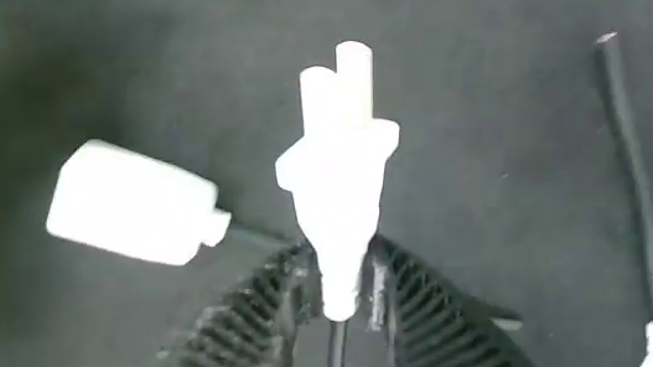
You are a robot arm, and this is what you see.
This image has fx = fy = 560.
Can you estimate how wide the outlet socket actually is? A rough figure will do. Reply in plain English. 4 cm or so.
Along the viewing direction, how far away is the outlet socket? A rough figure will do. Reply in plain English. The outlet socket sits about 19 cm away.
